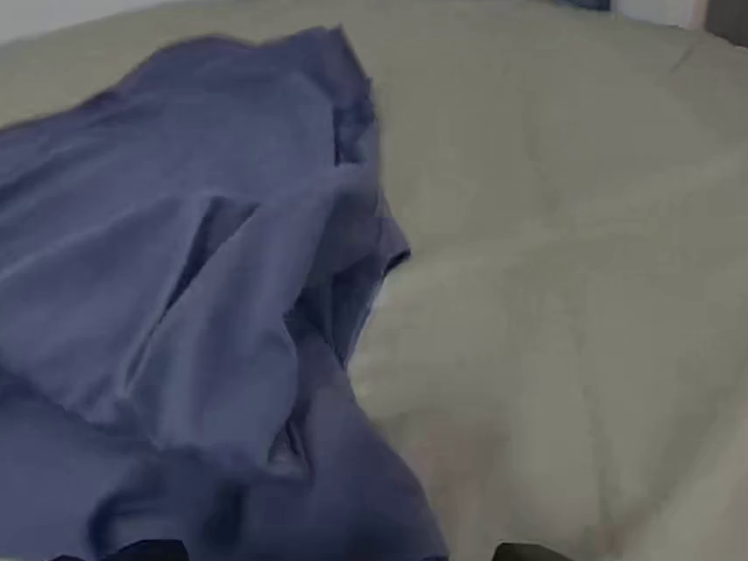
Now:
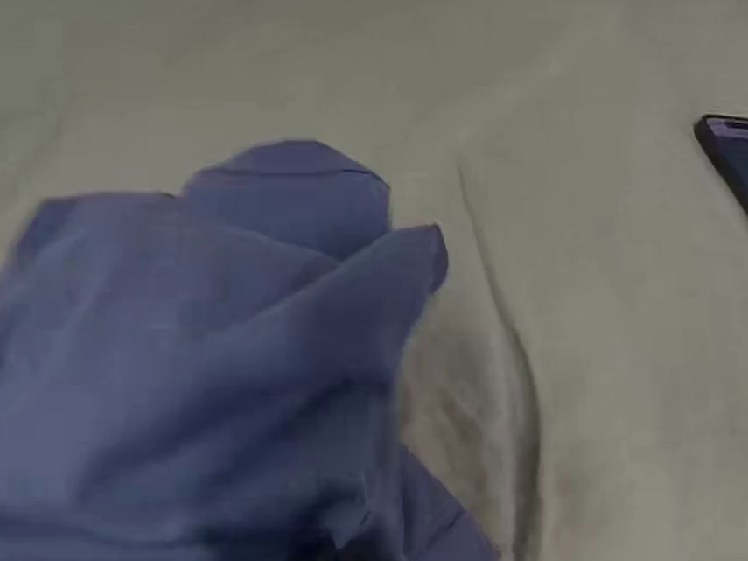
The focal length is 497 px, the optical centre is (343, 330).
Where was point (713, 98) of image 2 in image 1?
out of view
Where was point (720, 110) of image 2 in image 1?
out of view
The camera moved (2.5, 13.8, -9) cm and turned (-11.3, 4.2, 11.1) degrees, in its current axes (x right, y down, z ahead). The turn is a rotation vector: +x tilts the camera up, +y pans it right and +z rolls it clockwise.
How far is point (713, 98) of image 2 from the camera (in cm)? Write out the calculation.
Match in image 1: out of view, so can't triangulate
Estimated depth ≈ 23.9 cm
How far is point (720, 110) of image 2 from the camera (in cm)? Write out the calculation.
Match in image 1: out of view, so can't triangulate
Estimated depth ≈ 23.3 cm
